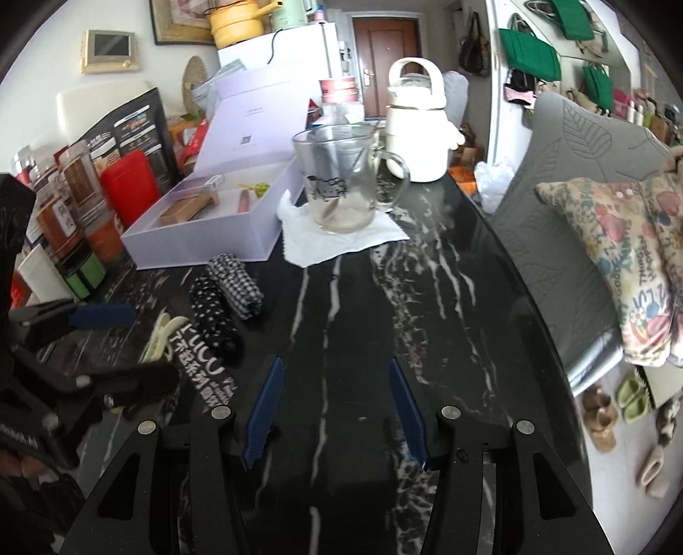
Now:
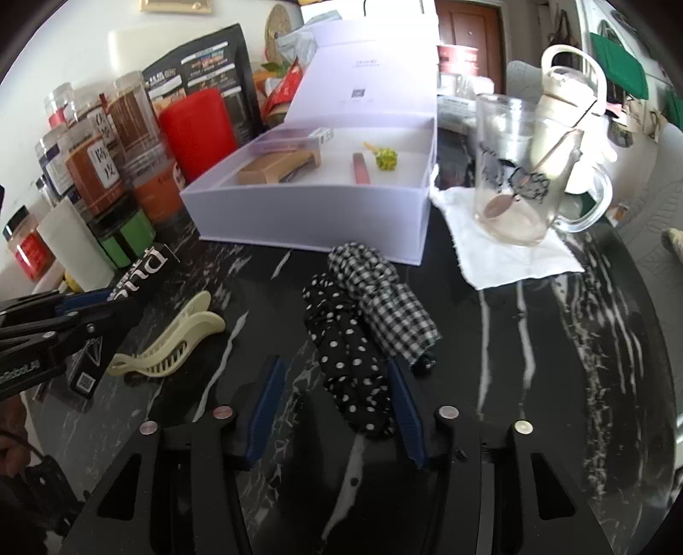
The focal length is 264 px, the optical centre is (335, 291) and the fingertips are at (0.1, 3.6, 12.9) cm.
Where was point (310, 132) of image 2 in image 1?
[207, 180]
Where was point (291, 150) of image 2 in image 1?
[195, 196]
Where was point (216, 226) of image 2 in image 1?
[146, 258]
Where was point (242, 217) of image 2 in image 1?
[161, 248]
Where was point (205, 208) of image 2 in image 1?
[138, 247]
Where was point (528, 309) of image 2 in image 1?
[341, 272]
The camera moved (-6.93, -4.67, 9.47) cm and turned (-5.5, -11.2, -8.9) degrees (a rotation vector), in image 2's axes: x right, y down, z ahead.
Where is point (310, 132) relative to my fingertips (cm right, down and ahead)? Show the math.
Match in image 1: (207, 180)
Lens distortion: too large to triangulate
Depth by eye ~ 26.7 cm
Right of the camera ~ -2.9 cm
Down from the camera ~ -18.6 cm
Offset = (right, down, depth) - fingertips = (-2.9, -18.6, 26.7) - (0.1, 3.6, 12.9) = (-3.0, -22.2, 13.8) cm
Would closing now pinch that exact spot? no
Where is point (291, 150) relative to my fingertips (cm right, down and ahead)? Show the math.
Match in image 1: (195, 196)
Lens distortion: too large to triangulate
Depth by eye ~ 26.4 cm
Right of the camera ~ -5.0 cm
Down from the camera ~ -16.0 cm
Offset = (right, down, depth) - fingertips = (-5.0, -16.0, 26.4) - (0.1, 3.6, 12.9) = (-5.1, -19.6, 13.5) cm
Would closing now pinch that exact spot? no
